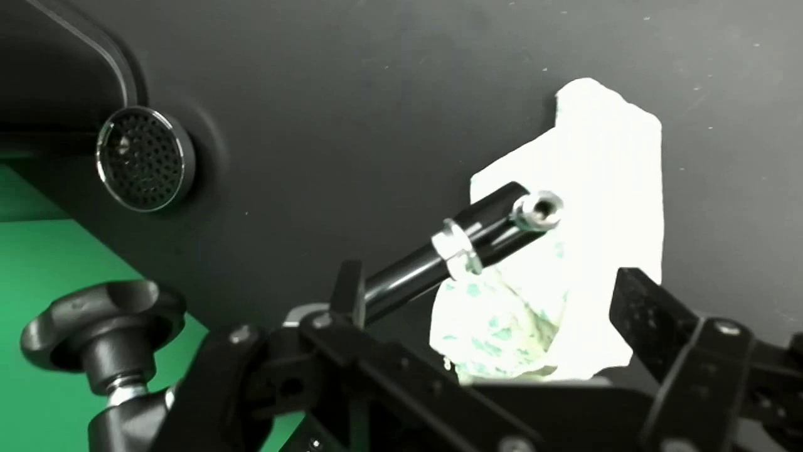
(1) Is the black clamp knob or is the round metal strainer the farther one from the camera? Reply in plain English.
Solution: The round metal strainer is further away.
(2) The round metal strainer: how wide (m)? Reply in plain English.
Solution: It measures about 0.092 meters.
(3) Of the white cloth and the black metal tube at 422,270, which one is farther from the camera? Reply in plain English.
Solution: I'd go with the white cloth.
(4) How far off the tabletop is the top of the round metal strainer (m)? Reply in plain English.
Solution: It reaches 0.034 meters.
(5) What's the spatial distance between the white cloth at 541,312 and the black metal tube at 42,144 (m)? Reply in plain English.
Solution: Around 0.411 meters.
